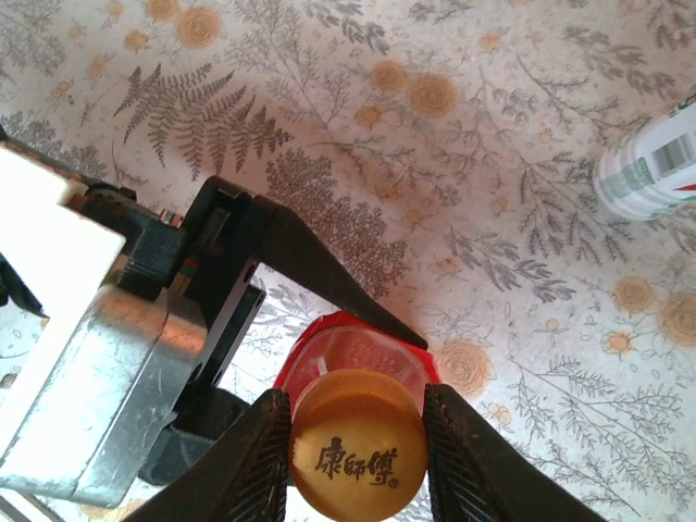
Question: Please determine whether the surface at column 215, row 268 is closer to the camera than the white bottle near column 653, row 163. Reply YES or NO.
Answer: YES

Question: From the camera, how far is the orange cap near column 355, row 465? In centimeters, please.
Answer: Its depth is about 8.9 cm.

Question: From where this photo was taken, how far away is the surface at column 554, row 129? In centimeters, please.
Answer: Maybe 33.7 cm.

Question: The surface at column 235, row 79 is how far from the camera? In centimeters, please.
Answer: Roughly 36.1 cm.

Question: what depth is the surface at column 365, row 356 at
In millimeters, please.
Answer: Close to 145 mm.

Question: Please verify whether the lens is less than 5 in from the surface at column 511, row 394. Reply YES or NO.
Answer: NO

